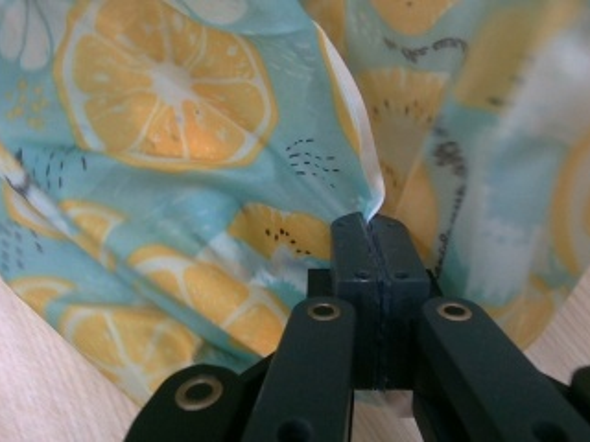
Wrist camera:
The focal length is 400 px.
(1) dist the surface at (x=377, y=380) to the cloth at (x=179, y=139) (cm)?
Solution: Approx. 9.1 cm
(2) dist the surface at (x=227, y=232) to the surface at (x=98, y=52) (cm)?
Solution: Approx. 8.4 cm
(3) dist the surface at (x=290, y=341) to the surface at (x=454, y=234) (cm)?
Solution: Approx. 4.6 cm
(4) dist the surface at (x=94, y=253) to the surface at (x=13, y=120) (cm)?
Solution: Approx. 5.8 cm
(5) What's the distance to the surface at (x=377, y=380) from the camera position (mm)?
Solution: Approx. 79 mm
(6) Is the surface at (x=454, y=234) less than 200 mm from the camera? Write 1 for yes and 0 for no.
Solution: 1
